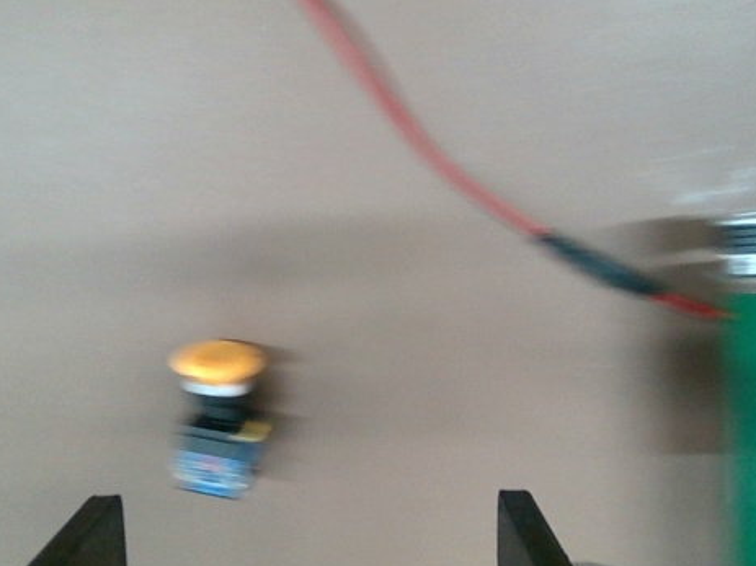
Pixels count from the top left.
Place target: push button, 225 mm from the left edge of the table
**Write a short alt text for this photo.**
A blurry view from a gripper shows a push button with a rounded cap, a cable and part of a green object on a plain pale surface.

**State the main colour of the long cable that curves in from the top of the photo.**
The cable is mainly red.

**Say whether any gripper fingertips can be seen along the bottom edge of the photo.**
Yes, two dark tips.

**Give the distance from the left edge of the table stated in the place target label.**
225 mm

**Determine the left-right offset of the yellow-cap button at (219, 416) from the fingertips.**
5.9 cm to the left or so.

